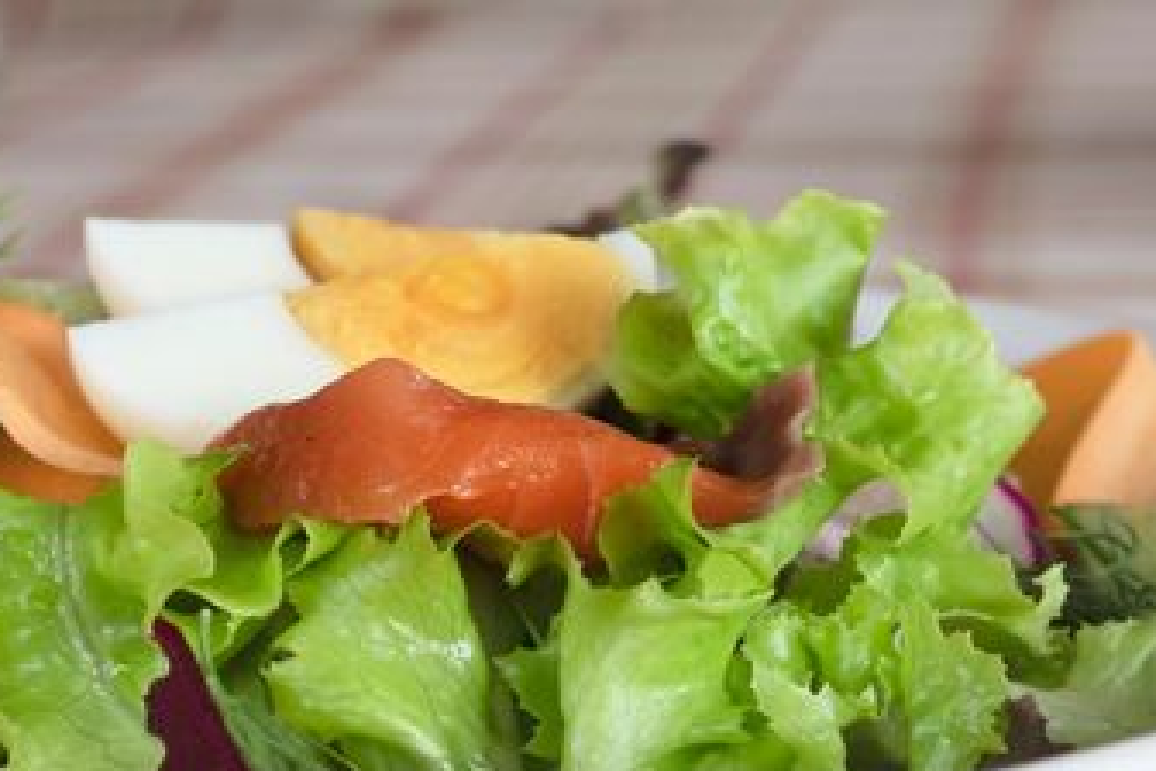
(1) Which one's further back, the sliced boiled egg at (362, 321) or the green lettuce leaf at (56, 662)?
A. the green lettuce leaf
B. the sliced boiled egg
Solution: B. the sliced boiled egg
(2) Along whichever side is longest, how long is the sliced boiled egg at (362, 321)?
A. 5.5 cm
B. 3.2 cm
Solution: A. 5.5 cm
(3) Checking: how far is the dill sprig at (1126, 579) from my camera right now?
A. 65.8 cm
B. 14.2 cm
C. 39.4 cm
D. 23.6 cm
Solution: C. 39.4 cm
